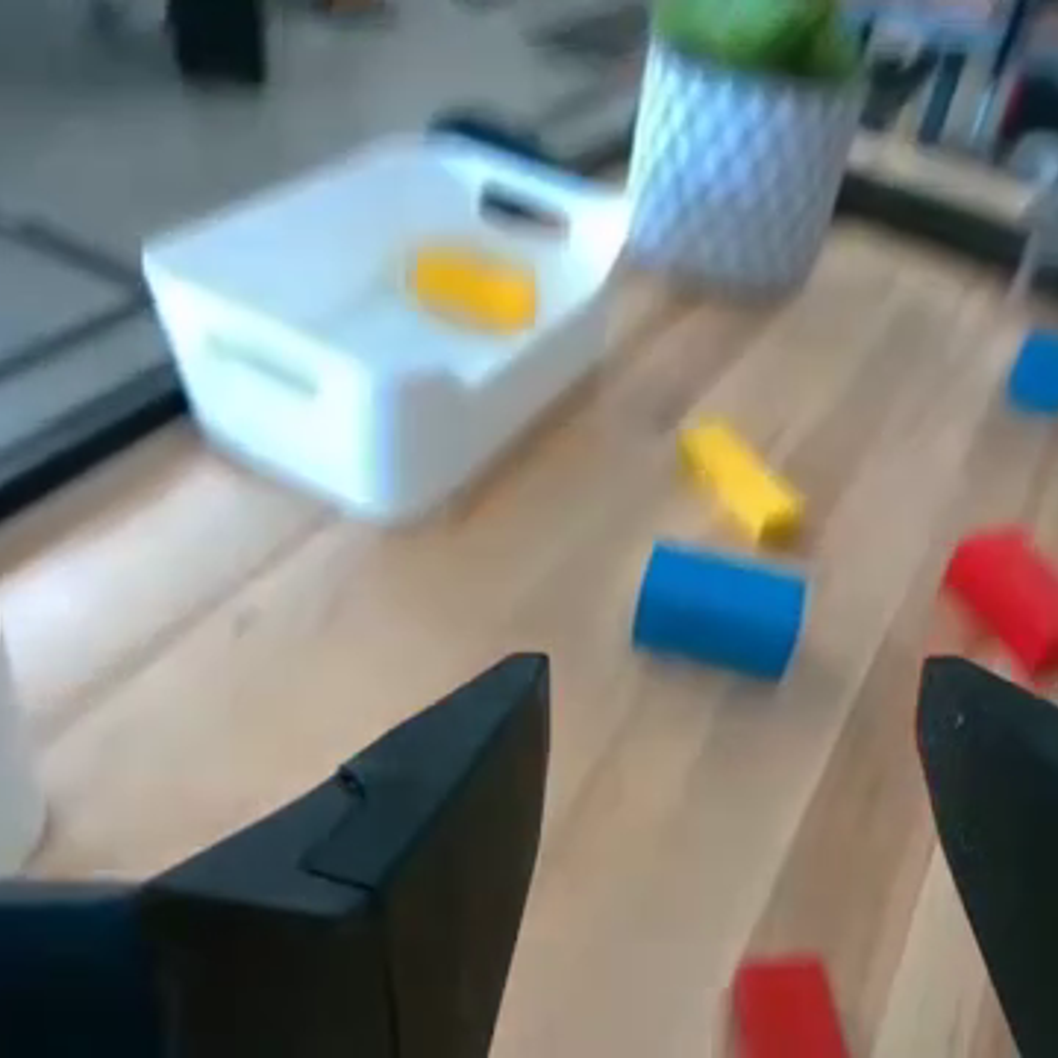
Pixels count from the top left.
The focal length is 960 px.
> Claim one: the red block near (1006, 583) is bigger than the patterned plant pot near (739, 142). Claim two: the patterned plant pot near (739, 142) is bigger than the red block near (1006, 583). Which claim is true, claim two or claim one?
Claim two
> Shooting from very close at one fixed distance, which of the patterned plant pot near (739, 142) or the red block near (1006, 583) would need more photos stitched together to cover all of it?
The patterned plant pot
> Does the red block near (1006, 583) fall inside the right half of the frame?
Yes
